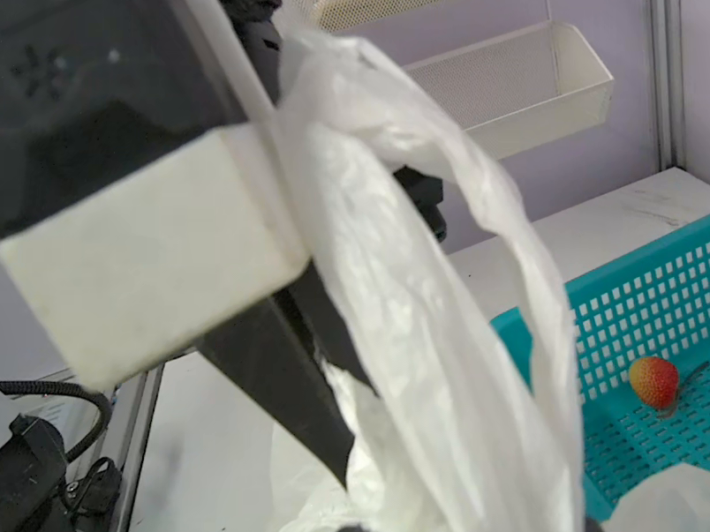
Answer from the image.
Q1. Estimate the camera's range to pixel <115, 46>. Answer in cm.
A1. 6.7

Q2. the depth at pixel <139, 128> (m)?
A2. 0.069

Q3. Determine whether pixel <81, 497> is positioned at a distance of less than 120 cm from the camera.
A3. Yes

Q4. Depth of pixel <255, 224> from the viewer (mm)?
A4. 72

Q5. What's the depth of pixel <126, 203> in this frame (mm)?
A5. 71

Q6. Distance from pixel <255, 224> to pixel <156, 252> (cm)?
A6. 1.1

